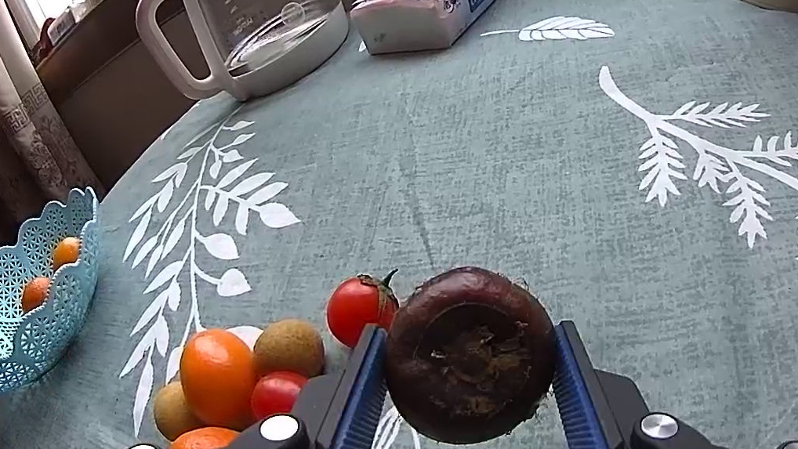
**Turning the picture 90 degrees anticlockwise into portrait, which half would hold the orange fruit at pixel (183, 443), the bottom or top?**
Bottom.

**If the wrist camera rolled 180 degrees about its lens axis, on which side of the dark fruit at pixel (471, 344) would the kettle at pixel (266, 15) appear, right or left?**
Right.

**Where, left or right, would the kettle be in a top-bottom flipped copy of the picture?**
Left.

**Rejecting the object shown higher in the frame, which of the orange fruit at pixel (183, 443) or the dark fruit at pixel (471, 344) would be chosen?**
The orange fruit.

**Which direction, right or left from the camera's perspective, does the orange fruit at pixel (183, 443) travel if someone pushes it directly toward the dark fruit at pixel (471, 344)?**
Right.

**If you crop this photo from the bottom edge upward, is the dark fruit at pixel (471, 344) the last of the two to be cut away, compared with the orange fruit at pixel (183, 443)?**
Yes.

